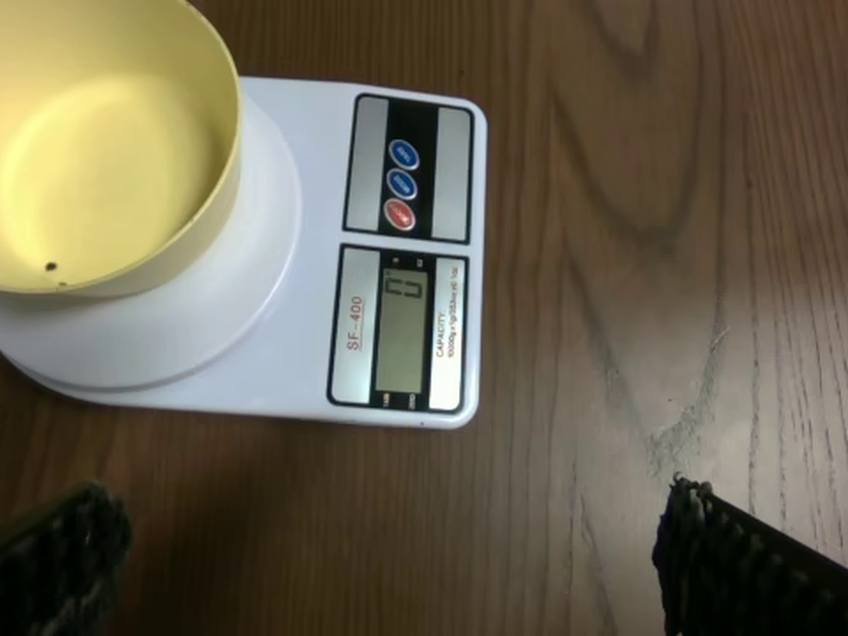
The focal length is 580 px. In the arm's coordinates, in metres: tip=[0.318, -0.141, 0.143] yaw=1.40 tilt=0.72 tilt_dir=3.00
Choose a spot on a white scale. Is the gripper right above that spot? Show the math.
White scale: pixel (315, 325)
Where the gripper would land: (402, 493)
Gap right in the image ≈ -0.036 m
Gap up in the image ≈ 0.066 m
Image right, in the arm's axes = (cos(yaw), sin(yaw)) = (cos(1.40), sin(1.40)) = (0.170, 0.985)
Image up, in the arm's axes = (-sin(yaw), cos(yaw)) = (-0.985, 0.170)
Move = gap right * image right + gap up * image up = -0.036 * (0.170, 0.985) + 0.066 * (-0.985, 0.170) = (-0.071, -0.024) m
Goal = tip + move = (0.318, -0.141) + (-0.071, -0.024) = (0.247, -0.165) m
Distance to move = sqrt((-0.071)^2 + (-0.024)^2) = 0.075 m
Lined up (within 0.02 m)? 0.075 >= 0.02, so no
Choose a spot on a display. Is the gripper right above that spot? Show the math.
Display: pixel (401, 336)
Where the gripper would land: (402, 493)
Gap right in the image ≈ -0.001 m
Gap up in the image ≈ 0.063 m
Image right, in the arm's axes = (cos(yaw), sin(yaw)) = (cos(1.40), sin(1.40)) = (0.170, 0.985)
Image up, in the arm's axes = (-sin(yaw), cos(yaw)) = (-0.985, 0.170)
Move = gap right * image right + gap up * image up = -0.001 * (0.170, 0.985) + 0.063 * (-0.985, 0.170) = (-0.062, 0.010) m
Goal = tip + move = (0.318, -0.141) + (-0.062, 0.010) = (0.256, -0.131) m
Distance to move = sqrt((-0.062)^2 + 0.010^2) = 0.063 m
Lined up (within 0.02 m)? 0.063 >= 0.02, so no
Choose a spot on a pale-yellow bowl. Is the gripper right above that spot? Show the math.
Pale-yellow bowl: pixel (57, 135)
Where the gripper would land: (402, 493)
Gap right in the image ≈ -0.139 m
Gap up in the image ≈ 0.137 m
Image right, in the arm's axes = (cos(yaw), sin(yaw)) = (cos(1.40), sin(1.40)) = (0.170, 0.985)
Image up, in the arm's axes = (-sin(yaw), cos(yaw)) = (-0.985, 0.170)
Move = gap right * image right + gap up * image up = -0.139 * (0.170, 0.985) + 0.137 * (-0.985, 0.170) = (-0.159, -0.114) m
Goal = tip + move = (0.318, -0.141) + (-0.159, -0.114) = (0.159, -0.255) m
Distance to move = sqrt((-0.159)^2 + (-0.114)^2) = 0.196 m
Lined up (within 0.02 m)? 0.196 >= 0.02, so no
